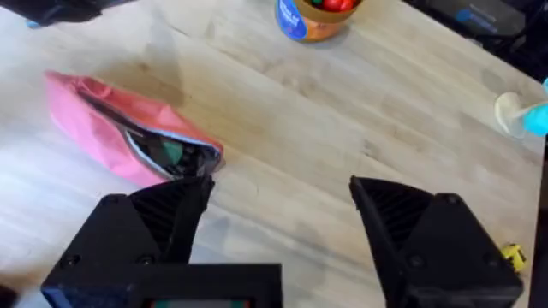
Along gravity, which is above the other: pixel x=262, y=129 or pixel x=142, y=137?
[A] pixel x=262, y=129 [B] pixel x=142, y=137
B
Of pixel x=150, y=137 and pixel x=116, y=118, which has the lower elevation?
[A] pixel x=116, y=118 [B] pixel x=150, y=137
B
